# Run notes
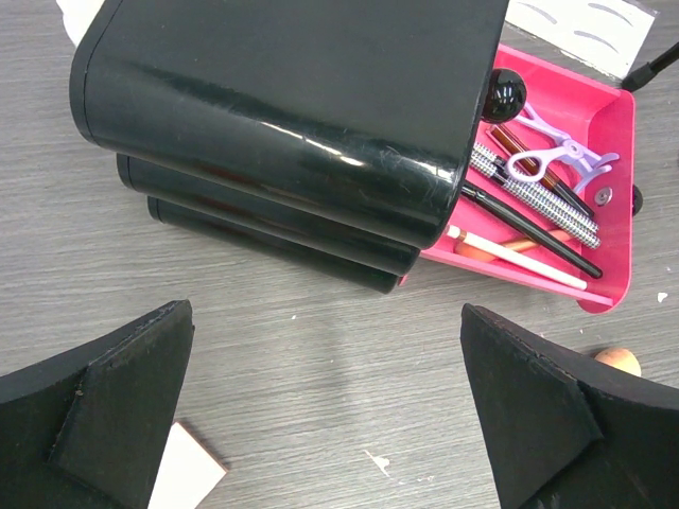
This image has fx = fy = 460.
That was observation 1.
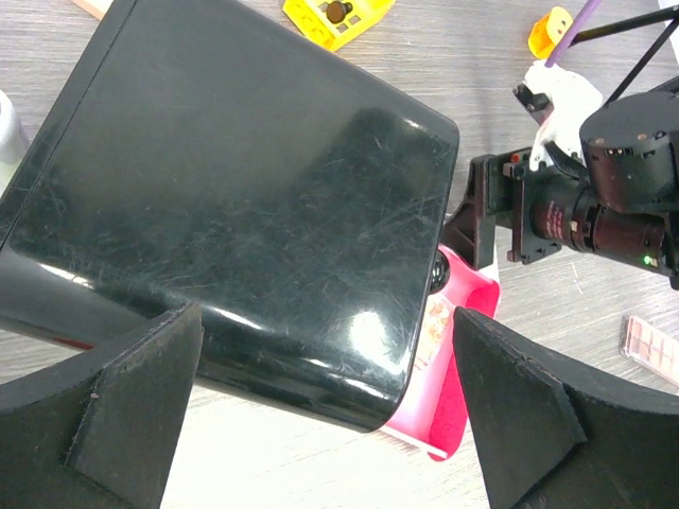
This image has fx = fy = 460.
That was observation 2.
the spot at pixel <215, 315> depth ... 7 in
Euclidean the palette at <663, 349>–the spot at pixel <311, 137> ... 23 in
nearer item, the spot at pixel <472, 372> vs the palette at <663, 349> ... the spot at pixel <472, 372>
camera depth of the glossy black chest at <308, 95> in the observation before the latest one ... 8 in
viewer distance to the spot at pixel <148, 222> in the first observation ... 15 in
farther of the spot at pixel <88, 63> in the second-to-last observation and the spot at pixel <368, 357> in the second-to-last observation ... the spot at pixel <368, 357> in the second-to-last observation
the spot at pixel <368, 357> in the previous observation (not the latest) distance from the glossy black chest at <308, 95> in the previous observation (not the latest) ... 9 in
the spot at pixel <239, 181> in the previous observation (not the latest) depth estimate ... 9 in
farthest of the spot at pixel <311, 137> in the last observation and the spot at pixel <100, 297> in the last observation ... the spot at pixel <311, 137> in the last observation
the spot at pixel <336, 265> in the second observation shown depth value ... 9 in
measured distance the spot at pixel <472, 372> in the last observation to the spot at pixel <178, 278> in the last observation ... 5 in
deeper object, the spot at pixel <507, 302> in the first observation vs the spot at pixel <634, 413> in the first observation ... the spot at pixel <507, 302> in the first observation
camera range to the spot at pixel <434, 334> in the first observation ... 15 in
